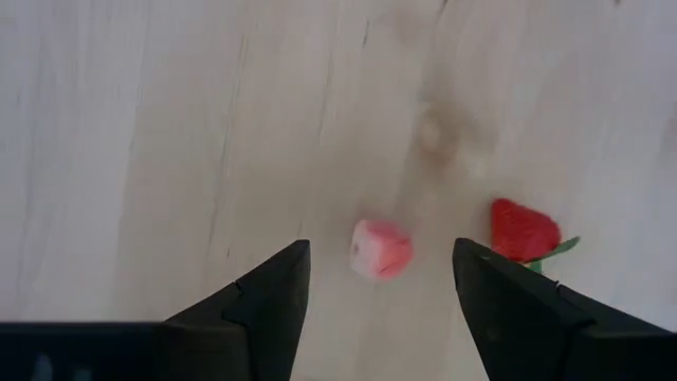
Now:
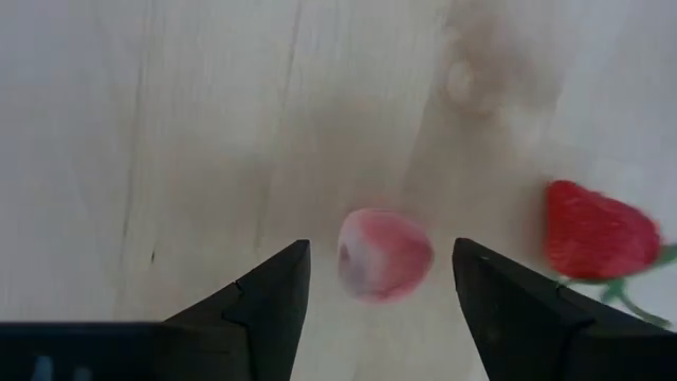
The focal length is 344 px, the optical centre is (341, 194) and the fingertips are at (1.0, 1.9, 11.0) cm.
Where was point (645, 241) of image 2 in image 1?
[552, 237]
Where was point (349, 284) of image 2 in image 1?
[358, 268]
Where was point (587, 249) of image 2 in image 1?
[516, 242]
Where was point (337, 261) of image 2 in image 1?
[351, 254]
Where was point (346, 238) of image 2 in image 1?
[357, 239]
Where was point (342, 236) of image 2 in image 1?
[354, 237]
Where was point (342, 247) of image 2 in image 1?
[354, 245]
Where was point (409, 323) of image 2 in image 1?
[401, 295]
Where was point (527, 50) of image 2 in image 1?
[475, 113]
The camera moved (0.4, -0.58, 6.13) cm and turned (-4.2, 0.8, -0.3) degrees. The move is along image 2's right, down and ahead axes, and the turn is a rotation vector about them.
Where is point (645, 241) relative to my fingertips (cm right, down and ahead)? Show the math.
Match in image 1: (552, 237)
Lens distortion: small
Corrected for the turn = (552, 237) rotated by (4.2, -0.8, 0.3) degrees = (544, 212)
Parallax in x = 544 - 645 = -101 px
Pixels from centre = 544 - 341 = 203 px
Depth = (focal length × move right - pixels from centre × move ahead) / parallax = (344 × 0.4 - 203 × 6.13) / (-101) = (137.6 - 1244.39) / (-101) = -1106.79 / (-101) = 11.0 cm
Right of the camera ≈ 9.9 cm
Down from the camera ≈ 1.5 cm
Offset = (right, down, depth) - fingertips = (9.9, 1.5, 11.0) - (1.0, 1.9, 11.0) = (8.9, -0.4, 0.0) cm
Between the fingers? no
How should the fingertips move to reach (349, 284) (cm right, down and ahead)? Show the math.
Match in image 1: (358, 268)
Lens distortion: small
Corrected for the turn = (358, 268) rotated by (4.2, -0.8, 0.3) degrees = (353, 242)
Parallax in y = 242 - 284 = -42 px
Pixels from centre = 242 - 194 = 48 px
Depth = (focal length × move down - pixels from centre × move ahead) / parallax = (344 × (-0.58) - 48 × 6.13) / (-42) = (-199.52 - 294.24) / (-42) = -493.76 / (-42) = 11.8 cm
Right of the camera = (x - centre x) × depth / focal length = (349 - 341) × 11.8 / 344 = 0.3 cm
Down from the camera = (y - centre y) × depth / focal length = (284 - 194) × 11.8 / 344 = 3.1 cm
Offset = (right, down, depth) - fingertips = (0.3, 3.1, 11.8) - (1.0, 1.9, 11.0) = (-0.7, 1.2, 0.8) cm
Between the fingers? maybe
